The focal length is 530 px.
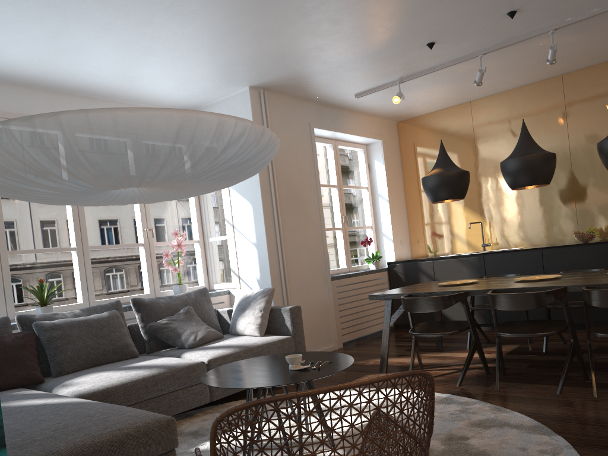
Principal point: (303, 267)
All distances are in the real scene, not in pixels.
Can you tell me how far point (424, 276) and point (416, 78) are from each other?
7.63 feet

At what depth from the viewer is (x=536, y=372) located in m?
3.97

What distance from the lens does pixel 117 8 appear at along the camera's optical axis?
3374 millimetres

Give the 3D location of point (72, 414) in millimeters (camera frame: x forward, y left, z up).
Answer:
(2504, 1103, -699)

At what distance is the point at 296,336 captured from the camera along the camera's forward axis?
14.9ft

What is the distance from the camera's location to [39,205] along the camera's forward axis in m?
49.4

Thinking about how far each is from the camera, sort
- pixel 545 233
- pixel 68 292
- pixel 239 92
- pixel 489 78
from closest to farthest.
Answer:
pixel 239 92 → pixel 489 78 → pixel 545 233 → pixel 68 292

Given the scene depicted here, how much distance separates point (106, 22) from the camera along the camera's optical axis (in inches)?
140

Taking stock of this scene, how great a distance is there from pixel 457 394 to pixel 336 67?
311cm

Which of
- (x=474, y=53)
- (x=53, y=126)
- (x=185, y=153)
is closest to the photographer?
(x=53, y=126)

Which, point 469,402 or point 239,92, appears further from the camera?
point 239,92

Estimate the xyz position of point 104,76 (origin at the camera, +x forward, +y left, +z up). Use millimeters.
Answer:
(4476, 1703, 1630)

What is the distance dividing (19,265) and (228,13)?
51856 millimetres

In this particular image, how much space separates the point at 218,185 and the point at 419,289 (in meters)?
2.45

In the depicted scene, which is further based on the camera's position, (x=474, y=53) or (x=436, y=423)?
(x=474, y=53)

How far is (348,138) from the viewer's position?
6.57 meters

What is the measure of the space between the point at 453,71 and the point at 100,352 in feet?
14.1

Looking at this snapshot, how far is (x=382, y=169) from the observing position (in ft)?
22.9

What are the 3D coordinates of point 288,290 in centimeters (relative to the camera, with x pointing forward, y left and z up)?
(530, 16, -23)

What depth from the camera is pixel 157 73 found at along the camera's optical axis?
4540 millimetres

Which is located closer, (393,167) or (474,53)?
(474,53)

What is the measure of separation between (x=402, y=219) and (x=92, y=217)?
48.9 metres

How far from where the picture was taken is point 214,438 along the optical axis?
1.37 metres
